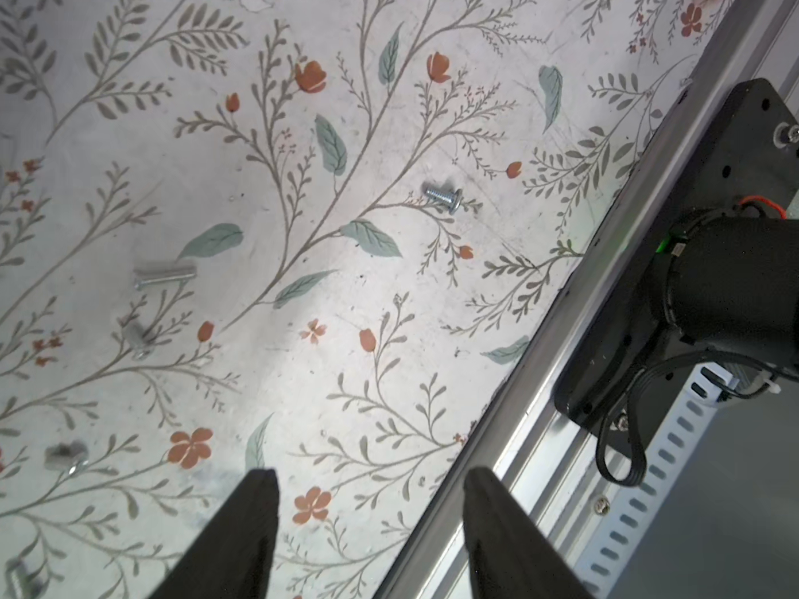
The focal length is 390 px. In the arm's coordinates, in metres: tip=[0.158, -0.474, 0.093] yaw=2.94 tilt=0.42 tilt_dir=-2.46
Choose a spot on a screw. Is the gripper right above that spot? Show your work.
Screw: at (451, 197)
Where the gripper would land: (333, 367)
Gap right in the image ≈ 0.052 m
Gap up in the image ≈ 0.069 m
Image right, in the arm's axes = (cos(yaw), sin(yaw)) = (cos(2.94), sin(2.94)) = (-0.980, 0.200)
Image up, in the arm's axes = (-sin(yaw), cos(yaw)) = (-0.200, -0.980)
Move = gap right × image right + gap up × image up = 0.052 × (-0.980, 0.200) + 0.069 × (-0.200, -0.980) = (-0.065, -0.057) m
New position = tip + move = (0.158, -0.474) + (-0.065, -0.057) = (0.093, -0.531) m
Length of the move = √((-0.065)² + (-0.057)²) = 0.086 m
Lined up (within 0.02 m)? 0.086 ≥ 0.02, so no
